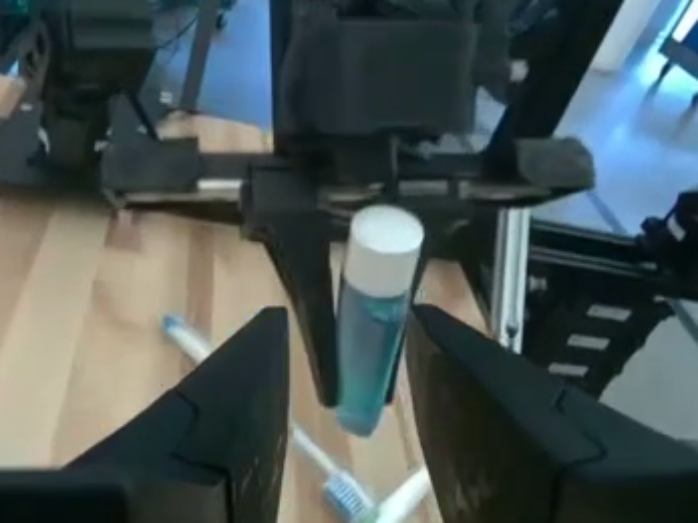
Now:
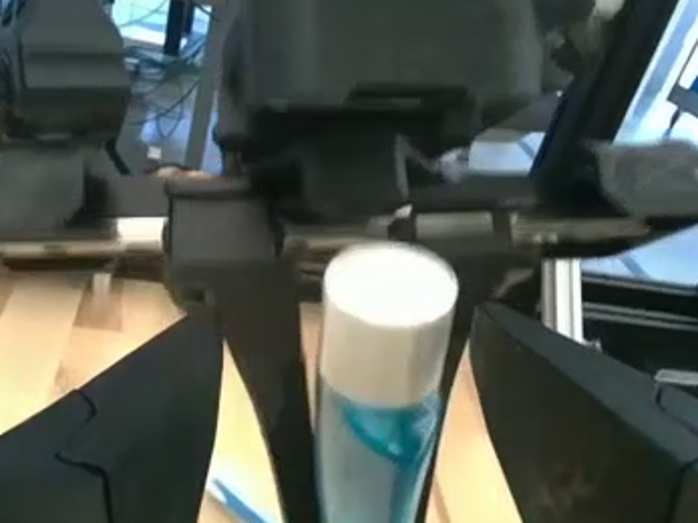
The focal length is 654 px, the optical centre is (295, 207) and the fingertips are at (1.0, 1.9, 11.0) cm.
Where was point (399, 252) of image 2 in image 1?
[393, 212]
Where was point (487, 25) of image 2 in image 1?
[447, 96]
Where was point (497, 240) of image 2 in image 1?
[450, 199]
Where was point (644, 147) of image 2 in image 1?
[550, 142]
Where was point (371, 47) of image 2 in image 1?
[382, 108]
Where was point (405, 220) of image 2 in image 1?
[392, 185]
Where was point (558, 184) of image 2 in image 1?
[494, 161]
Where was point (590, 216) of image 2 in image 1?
[514, 183]
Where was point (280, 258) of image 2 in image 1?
[317, 208]
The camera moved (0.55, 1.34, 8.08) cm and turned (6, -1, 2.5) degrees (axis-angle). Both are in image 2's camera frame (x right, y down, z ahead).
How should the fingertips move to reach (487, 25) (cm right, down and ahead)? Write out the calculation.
Match in image 1: (447, 96)
Lens distortion: small
Without the rotation = (447, 96) rotated by (-6, 1, -2.5) degrees = (454, 158)
Disparity in y = 158 - 25 = 133 px
Pixels from centre = 158 - 207 = -49 px
Depth = (focal length * move down - pixels from centre * move ahead) / disparity = (654 * 1.34 - (-49) * 8.08) / 133 = (876.36 - (-395.92)) / 133 = 1272.28 / 133 = 9.6 cm
Right of the camera = (x - centre x) * depth / focal length = (487 - 295) * 9.6 / 654 = 2.8 cm
Down from the camera = (y - centre y) * depth / focal length = (25 - 207) * 9.6 / 654 = -2.7 cm
From the fingertips = (right, down, depth) - fingertips = (2.8, -2.7, 9.6) - (1.0, 1.9, 11.0) = (1.8, -4.6, -1.4) cm
Between the fingers? no
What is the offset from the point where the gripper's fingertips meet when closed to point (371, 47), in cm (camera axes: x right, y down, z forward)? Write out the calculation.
Match in image 1: (382, 108)
Lens distortion: small
Without the rotation = (382, 108) rotated by (-6, 1, -2.5) degrees = (390, 173)
Disparity in y = 173 - 47 = 126 px
Pixels from centre = 173 - 207 = -34 px
Depth = (focal length * move down - pixels from centre * move ahead) / disparity = (654 * 1.34 - (-34) * 8.08) / 126 = (876.36 - (-274.72)) / 126 = 1151.08 / 126 = 9.1 cm
Right of the camera = (x - centre x) * depth / focal length = (371 - 295) * 9.1 / 654 = 1.1 cm
Down from the camera = (y - centre y) * depth / focal length = (47 - 207) * 9.1 / 654 = -2.2 cm
From the fingertips = (right, down, depth) - fingertips = (1.1, -2.2, 9.1) - (1.0, 1.9, 11.0) = (0.1, -4.1, -1.9) cm
Between the fingers? no
